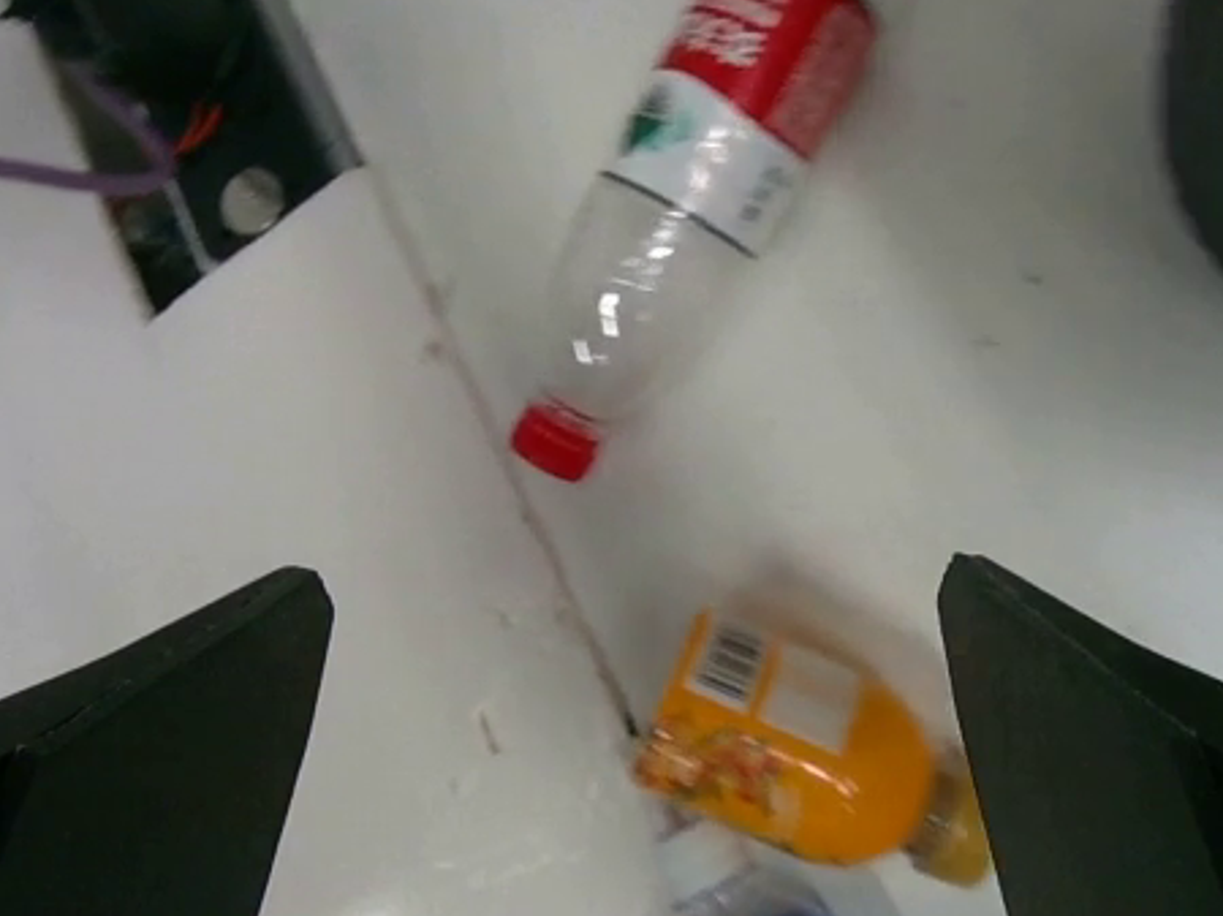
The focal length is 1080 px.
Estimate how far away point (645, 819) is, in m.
0.402
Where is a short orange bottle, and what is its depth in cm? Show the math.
Pixel: (781, 740)
Edges: (794, 854), (871, 675)
Size in pixels = √((871 - 794)² + (854 - 675)²) = 195 px
Actual size ≈ 6.1 cm
Distance from the camera = focal length · actual size / size in pixels = 1080 · 6.1 / 195 = 33.8 cm
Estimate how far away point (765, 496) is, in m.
0.398
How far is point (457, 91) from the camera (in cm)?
44.8
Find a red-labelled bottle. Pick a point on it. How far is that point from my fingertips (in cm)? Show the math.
Where the fingertips would meet: pixel (630, 587), depth ≈ 14.9 cm
Red-labelled bottle: pixel (756, 74), depth ≈ 34.0 cm
Ahead = object depth - fingertip depth = 34.0 - 14.9 = 19.1 cm
Right of the fingertips ≈ 3.3 cm
Down from the fingertips ≈ -13.8 cm
Distance = √(ahead² + right² + down²) = √(19.1² + 3.3² + (-13.8)²) = 23.8 cm
